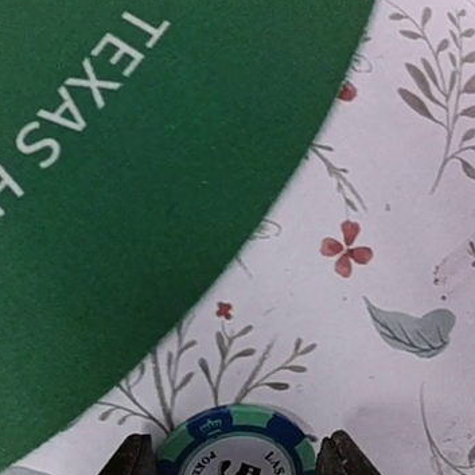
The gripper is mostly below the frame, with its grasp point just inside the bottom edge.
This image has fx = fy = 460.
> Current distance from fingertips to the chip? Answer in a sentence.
The gap between the jaw tips and the chip is about 0.006 m.
